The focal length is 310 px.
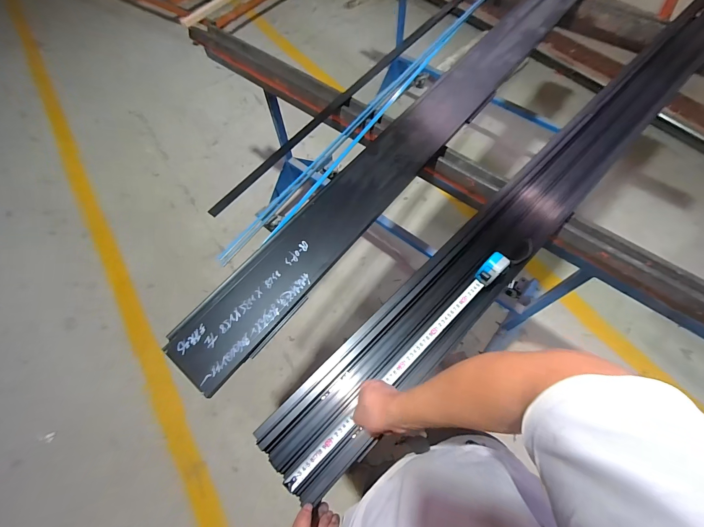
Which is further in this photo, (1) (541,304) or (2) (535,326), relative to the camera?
(2) (535,326)

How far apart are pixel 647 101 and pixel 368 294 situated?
131.5 centimetres

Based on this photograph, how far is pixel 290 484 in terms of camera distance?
550mm

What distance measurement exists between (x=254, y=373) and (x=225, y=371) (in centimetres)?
87.7

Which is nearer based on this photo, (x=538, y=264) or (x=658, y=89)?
(x=658, y=89)

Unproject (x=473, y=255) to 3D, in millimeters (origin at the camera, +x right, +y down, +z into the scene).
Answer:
(294, -20, 750)

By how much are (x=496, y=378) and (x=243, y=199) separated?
1698 mm

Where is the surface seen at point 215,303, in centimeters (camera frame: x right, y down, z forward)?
(-30.4, 8.9, 69.1)

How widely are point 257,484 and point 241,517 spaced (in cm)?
15.0

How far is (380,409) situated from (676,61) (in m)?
1.46

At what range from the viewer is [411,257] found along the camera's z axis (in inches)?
68.36

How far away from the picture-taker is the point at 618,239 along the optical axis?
2.555ft

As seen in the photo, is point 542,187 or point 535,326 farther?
point 535,326

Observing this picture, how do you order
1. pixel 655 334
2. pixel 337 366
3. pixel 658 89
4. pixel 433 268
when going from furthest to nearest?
1. pixel 655 334
2. pixel 658 89
3. pixel 433 268
4. pixel 337 366

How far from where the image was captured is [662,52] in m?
1.04

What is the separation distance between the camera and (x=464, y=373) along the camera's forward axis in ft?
1.18

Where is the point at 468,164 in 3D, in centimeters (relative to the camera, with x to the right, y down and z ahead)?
(34.1, -29.1, 90.6)

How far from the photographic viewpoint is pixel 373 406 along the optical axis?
1.582 feet

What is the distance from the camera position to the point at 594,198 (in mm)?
1944

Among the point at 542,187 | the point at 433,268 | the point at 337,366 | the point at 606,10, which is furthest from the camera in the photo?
the point at 606,10

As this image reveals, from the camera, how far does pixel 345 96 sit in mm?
1049

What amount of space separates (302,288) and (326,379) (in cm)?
20.7

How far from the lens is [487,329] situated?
4.952ft
